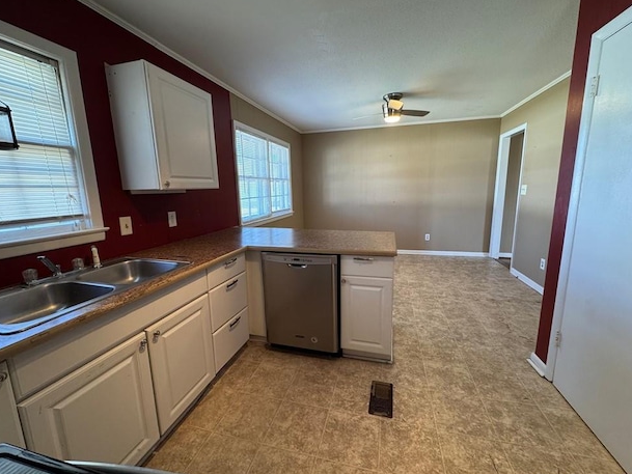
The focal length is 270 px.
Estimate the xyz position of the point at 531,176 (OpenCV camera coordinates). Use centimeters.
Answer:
(282, -79, 350)

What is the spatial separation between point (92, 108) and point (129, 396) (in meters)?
1.62

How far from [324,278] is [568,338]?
5.03ft

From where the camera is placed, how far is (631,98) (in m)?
1.24

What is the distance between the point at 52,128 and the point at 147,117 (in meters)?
0.46

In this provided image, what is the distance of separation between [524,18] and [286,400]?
2980 mm

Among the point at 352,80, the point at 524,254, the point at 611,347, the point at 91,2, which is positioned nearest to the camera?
the point at 611,347

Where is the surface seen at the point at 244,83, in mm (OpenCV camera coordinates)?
(-750, -1611, 2805)

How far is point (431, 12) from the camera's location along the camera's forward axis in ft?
5.66

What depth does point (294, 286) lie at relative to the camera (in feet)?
6.73

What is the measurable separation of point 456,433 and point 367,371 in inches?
25.2

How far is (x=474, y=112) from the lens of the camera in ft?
13.6

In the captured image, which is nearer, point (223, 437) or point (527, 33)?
point (223, 437)

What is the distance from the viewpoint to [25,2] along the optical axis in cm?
129

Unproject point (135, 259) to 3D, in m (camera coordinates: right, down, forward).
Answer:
(-1.16, 0.14, 1.73)

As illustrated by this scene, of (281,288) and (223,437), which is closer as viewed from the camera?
(223,437)

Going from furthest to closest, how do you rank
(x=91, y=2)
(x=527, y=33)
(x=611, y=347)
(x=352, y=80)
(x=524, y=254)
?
(x=524, y=254) > (x=352, y=80) > (x=527, y=33) > (x=91, y=2) > (x=611, y=347)

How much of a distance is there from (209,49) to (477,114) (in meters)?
4.08

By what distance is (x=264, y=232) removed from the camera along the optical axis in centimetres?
269

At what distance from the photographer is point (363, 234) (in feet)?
7.83

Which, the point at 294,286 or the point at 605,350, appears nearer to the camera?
the point at 605,350

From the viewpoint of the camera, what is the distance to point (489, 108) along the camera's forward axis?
3936 millimetres

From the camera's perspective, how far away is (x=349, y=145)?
16.8 feet
